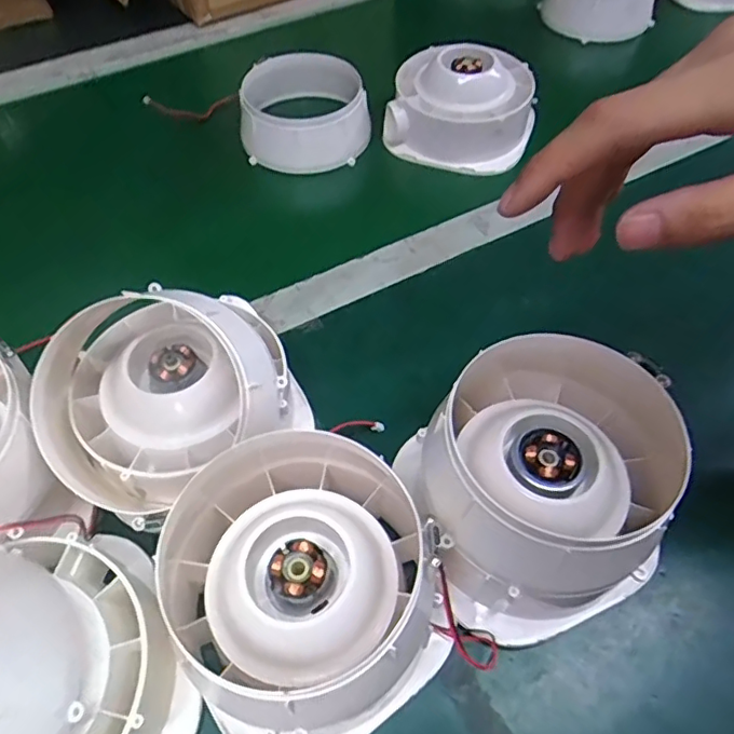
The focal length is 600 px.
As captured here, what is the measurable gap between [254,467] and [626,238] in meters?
0.22

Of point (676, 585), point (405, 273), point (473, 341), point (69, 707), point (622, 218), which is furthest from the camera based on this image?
point (405, 273)

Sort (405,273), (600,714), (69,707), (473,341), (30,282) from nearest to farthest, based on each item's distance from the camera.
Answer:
(69,707)
(600,714)
(473,341)
(405,273)
(30,282)

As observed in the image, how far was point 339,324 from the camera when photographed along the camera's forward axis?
450mm

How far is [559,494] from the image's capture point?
29.8 cm

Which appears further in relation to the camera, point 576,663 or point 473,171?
point 473,171

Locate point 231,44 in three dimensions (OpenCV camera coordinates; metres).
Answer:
(-0.163, -0.387, 0.723)

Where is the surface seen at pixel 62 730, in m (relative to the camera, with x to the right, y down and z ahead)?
(-0.125, 0.149, 0.247)

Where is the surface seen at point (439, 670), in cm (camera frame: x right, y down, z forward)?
(3.8, 15.8, 31.3)

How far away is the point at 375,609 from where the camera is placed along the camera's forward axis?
0.941ft

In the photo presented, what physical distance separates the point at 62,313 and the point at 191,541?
0.74 meters

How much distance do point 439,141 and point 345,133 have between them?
8.7cm

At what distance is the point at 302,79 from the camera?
61.0 cm

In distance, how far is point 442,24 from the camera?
2.820 feet

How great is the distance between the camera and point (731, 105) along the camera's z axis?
180mm

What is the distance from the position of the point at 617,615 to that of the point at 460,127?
1.346ft

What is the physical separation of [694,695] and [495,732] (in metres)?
0.10

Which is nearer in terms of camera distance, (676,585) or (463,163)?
(676,585)

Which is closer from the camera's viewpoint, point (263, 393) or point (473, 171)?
point (263, 393)

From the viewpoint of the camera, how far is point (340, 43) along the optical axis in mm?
801

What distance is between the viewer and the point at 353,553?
298 mm

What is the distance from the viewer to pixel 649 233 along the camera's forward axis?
0.20 m

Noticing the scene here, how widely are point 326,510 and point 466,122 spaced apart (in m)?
0.38
